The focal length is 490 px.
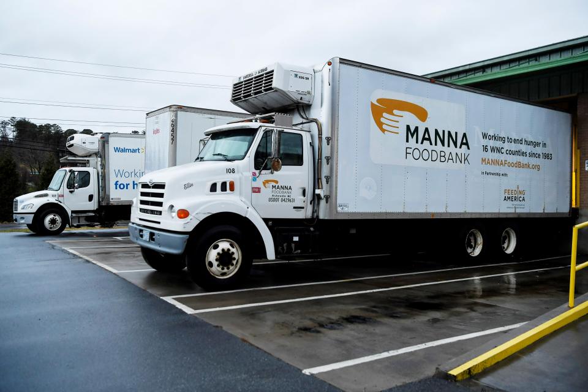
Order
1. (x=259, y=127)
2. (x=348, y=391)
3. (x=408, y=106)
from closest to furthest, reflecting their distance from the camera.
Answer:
(x=348, y=391) → (x=259, y=127) → (x=408, y=106)

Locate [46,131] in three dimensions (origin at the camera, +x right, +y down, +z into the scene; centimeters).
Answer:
(-2885, -747, 5678)

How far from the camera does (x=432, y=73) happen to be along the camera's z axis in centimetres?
1895

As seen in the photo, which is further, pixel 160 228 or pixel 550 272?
pixel 550 272

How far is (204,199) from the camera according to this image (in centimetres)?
771

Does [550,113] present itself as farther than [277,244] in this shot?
Yes

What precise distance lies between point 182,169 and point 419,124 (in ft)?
16.8

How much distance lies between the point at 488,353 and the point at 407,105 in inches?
251

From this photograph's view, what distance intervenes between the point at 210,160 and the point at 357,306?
12.0 feet

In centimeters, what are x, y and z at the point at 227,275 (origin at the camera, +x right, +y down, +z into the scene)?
(-107, 128, 782)

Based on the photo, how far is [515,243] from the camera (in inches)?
506

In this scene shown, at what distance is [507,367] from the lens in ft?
14.9

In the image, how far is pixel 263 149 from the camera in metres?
8.40

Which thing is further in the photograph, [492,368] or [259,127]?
[259,127]

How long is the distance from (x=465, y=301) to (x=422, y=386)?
383 cm

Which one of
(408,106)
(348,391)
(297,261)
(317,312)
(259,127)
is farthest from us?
(297,261)

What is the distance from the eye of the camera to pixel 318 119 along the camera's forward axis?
29.5 feet

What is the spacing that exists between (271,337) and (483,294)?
439 cm

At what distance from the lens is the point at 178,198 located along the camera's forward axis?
25.1 feet

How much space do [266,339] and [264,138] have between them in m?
3.99

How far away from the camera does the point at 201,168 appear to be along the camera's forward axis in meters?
7.95

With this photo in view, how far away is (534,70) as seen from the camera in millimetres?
14086

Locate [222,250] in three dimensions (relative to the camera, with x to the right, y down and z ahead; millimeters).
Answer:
(-1133, 871, 7727)
